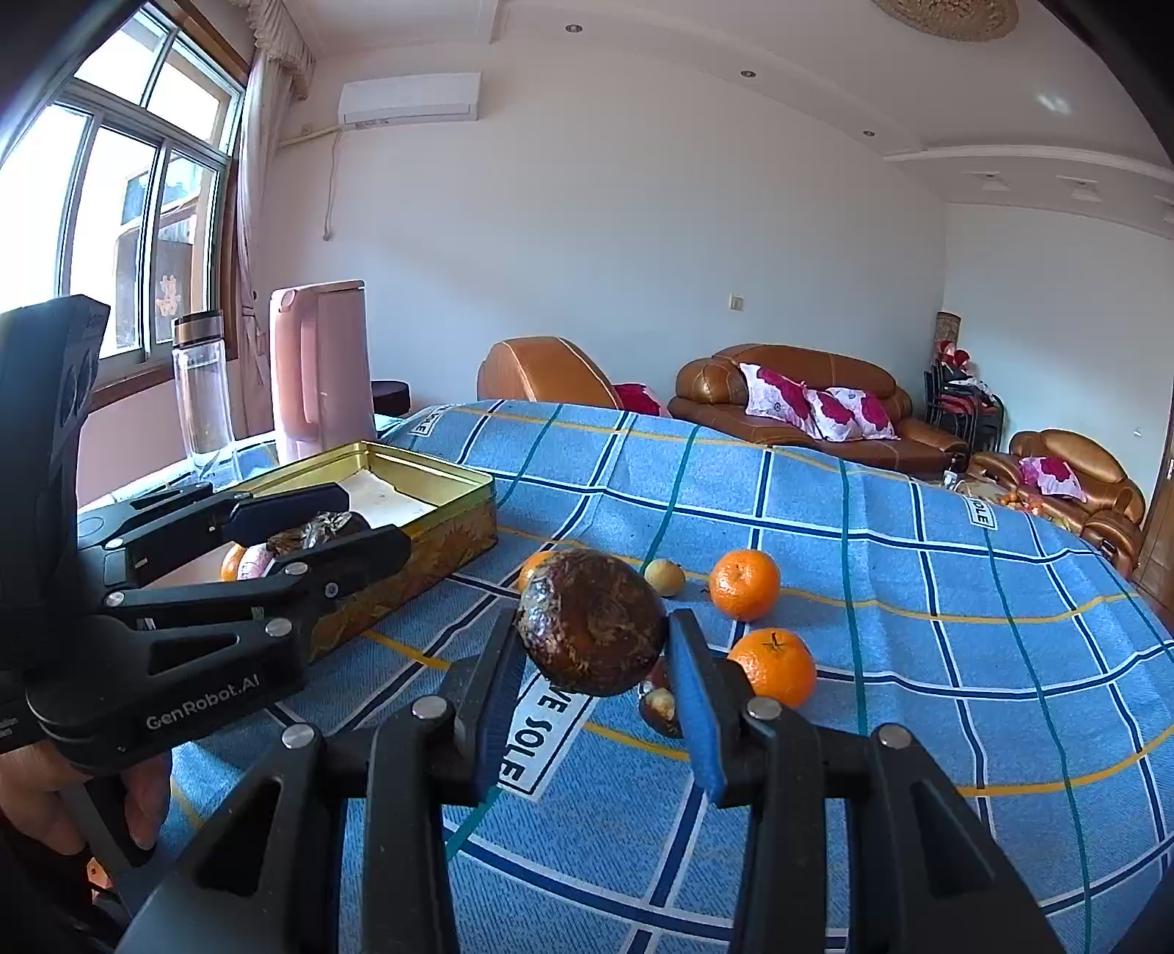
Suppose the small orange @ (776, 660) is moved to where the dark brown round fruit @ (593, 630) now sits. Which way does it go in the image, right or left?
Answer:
left
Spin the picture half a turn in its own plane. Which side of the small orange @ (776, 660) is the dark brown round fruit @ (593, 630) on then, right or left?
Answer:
right
